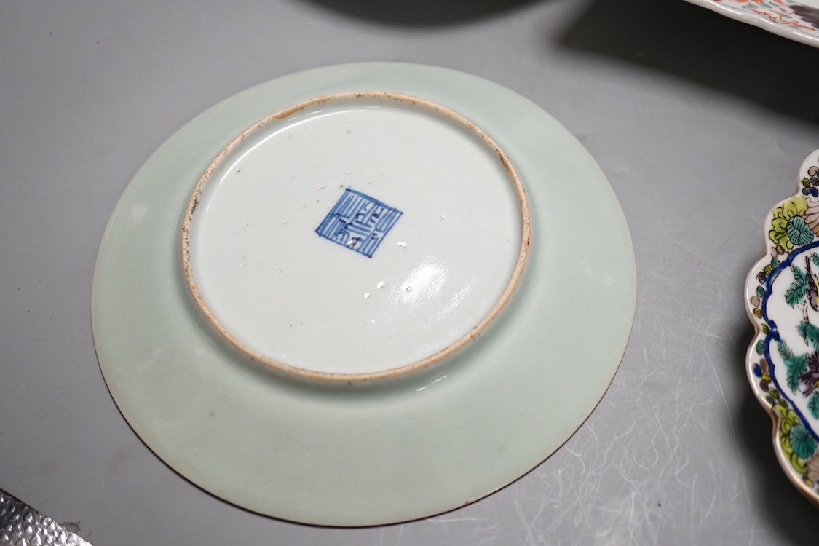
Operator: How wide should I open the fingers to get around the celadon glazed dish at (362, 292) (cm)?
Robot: About 24.8 centimetres
